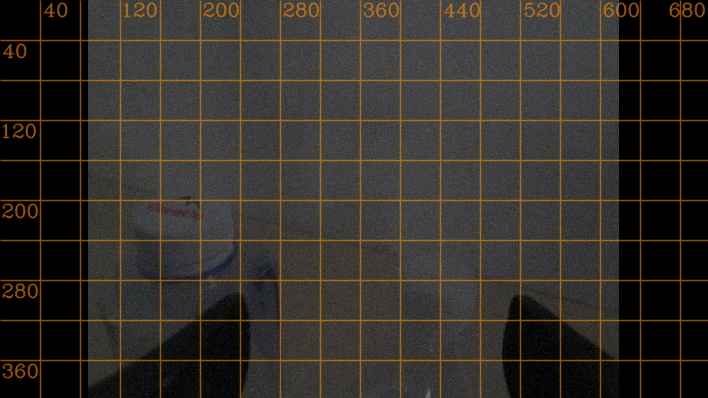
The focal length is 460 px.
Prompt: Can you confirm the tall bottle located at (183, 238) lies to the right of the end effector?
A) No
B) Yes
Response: A)

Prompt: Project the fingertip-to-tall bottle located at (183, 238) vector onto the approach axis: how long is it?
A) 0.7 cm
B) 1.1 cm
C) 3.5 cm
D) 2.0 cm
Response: C)

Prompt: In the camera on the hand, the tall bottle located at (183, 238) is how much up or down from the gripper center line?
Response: Up: 0.9 cm

